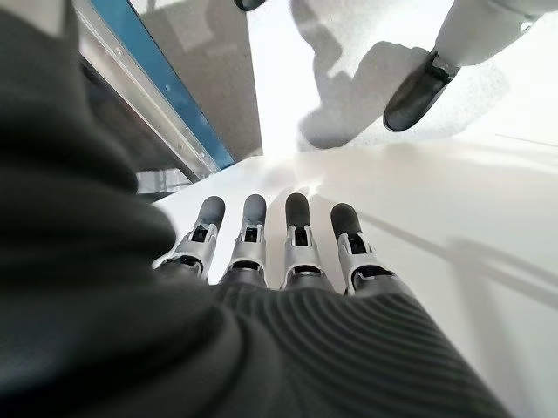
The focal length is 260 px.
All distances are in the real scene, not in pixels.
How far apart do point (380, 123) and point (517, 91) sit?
0.224 m

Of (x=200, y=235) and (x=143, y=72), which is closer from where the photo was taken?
(x=200, y=235)

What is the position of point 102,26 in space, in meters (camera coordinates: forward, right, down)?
(0.237, -0.139, -0.167)

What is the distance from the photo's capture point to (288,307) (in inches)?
2.60

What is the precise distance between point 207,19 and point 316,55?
22.8 cm

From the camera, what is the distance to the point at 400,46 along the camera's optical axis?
46.8 cm

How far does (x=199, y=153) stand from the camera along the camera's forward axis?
367 millimetres

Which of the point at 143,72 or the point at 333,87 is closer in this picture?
the point at 143,72

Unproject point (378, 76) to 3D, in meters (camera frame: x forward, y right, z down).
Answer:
(0.492, 0.230, -0.253)

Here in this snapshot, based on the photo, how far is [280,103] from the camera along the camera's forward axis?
0.560 metres

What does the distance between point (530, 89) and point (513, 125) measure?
0.063m

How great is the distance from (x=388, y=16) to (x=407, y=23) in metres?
0.035

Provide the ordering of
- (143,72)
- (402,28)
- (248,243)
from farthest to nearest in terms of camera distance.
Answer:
(402,28)
(143,72)
(248,243)

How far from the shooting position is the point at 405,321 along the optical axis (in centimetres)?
6.3

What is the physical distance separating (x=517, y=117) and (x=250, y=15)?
0.526 m

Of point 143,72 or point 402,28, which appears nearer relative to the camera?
point 143,72

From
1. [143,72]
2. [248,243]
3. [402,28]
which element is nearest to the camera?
[248,243]

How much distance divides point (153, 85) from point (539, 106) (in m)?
0.621

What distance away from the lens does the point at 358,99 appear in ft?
1.692

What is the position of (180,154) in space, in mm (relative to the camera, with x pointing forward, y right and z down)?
(347, -101, -74)

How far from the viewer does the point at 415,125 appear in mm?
511

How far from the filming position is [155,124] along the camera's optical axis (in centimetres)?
31.2

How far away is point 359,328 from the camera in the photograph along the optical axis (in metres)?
0.061
